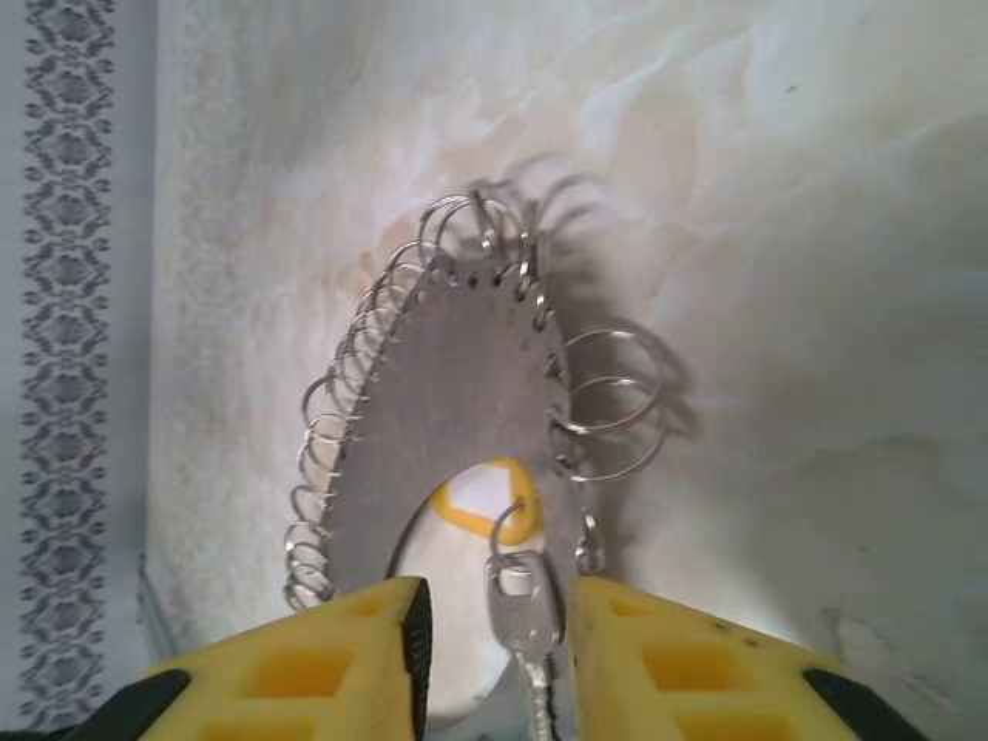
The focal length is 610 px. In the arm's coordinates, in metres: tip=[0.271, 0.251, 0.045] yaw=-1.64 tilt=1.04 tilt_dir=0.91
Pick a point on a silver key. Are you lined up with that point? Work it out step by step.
Silver key: pixel (522, 598)
Spot straight below the gripper: (647, 570)
Gap right in the picture ≈ -0.028 m
Gap up in the picture ≈ -0.010 m
Picture right, in the arm's axes = (cos(yaw), sin(yaw)) = (cos(-1.64), sin(-1.64)) = (-0.069, -0.998)
Picture up, in the arm's axes = (-sin(yaw), cos(yaw)) = (0.998, -0.069)
Move = gap right * picture right + gap up * picture up = -0.028 * (-0.069, -0.998) + (-0.010) * (0.998, -0.069) = (-0.008, 0.029) m
Target = tip + move = (0.271, 0.251) + (-0.008, 0.029) = (0.263, 0.280) m
Length of the move = sqrt((-0.008)^2 + 0.029^2) = 0.030 m
Lined up (within 0.02 m)? 0.030 >= 0.02, so no
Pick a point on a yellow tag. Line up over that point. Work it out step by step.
Yellow tag: pixel (463, 507)
Spot straight below the gripper: (647, 570)
Gap right in the picture ≈ -0.057 m
Gap up in the picture ≈ 0.005 m
Picture right, in the arm's axes = (cos(yaw), sin(yaw)) = (cos(-1.64), sin(-1.64)) = (-0.069, -0.998)
Picture up, in the arm's axes = (-sin(yaw), cos(yaw)) = (0.998, -0.069)
Move = gap right * picture right + gap up * picture up = -0.057 * (-0.069, -0.998) + 0.005 * (0.998, -0.069) = (0.009, 0.057) m
Target = tip + move = (0.271, 0.251) + (0.009, 0.057) = (0.280, 0.308) m
Length of the move = sqrt(0.009^2 + 0.057^2) = 0.058 m
Already lined up (within 0.02 m)? 0.058 >= 0.02, so no
